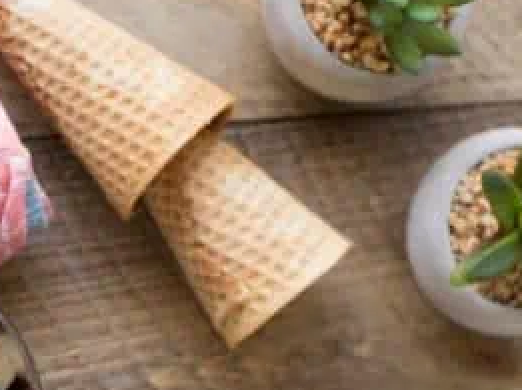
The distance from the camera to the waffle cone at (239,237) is 61 centimetres.
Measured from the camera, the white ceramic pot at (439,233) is 62 centimetres away.
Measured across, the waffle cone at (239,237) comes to 6 centimetres.
